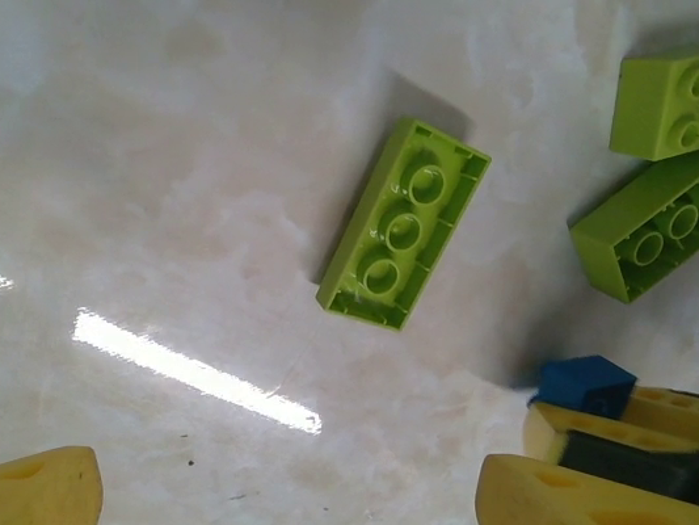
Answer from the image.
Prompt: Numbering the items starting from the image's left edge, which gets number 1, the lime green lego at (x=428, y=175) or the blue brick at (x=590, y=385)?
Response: the lime green lego

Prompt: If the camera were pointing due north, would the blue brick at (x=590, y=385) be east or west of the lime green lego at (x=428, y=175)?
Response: east

